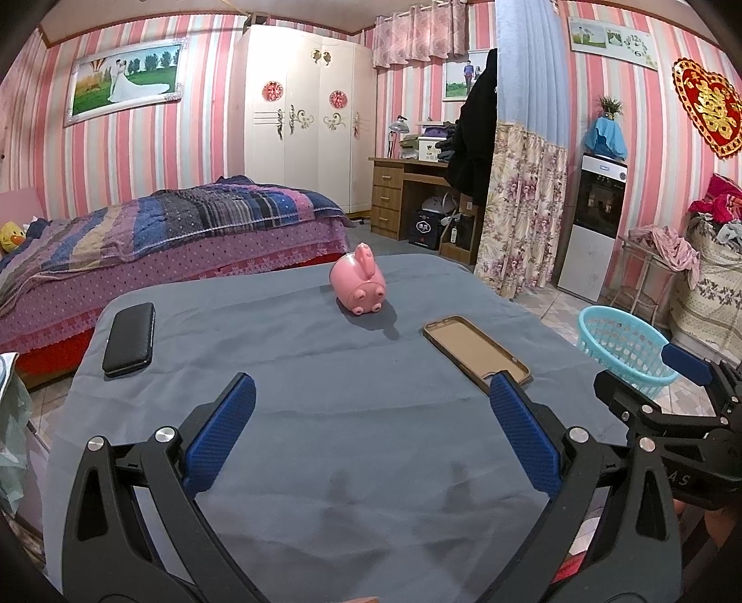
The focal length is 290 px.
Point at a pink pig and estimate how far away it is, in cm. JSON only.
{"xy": [358, 285], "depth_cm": 39.6}
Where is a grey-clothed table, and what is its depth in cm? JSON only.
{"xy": [325, 418], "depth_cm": 25.2}
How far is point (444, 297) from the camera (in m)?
0.48
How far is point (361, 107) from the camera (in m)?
2.72
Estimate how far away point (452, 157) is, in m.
1.82
